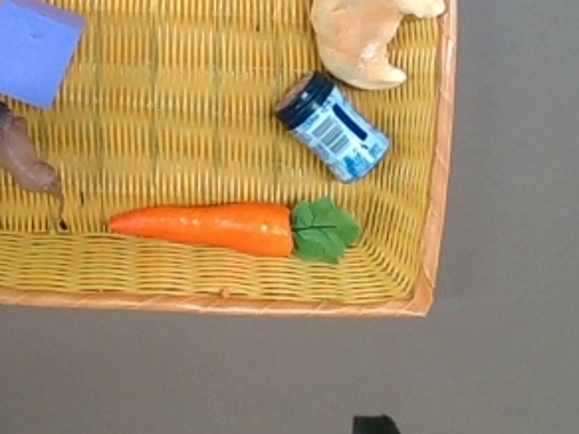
The depth of the point at column 114, row 220 is 59 cm.
The depth of the point at column 62, row 270 is 57 cm.
The depth of the point at column 463, row 367 is 68 cm.
The depth of the point at column 516, row 383 is 69 cm.
The depth of the point at column 363, row 351 is 66 cm.
The depth of the point at column 379, row 329 is 66 cm.
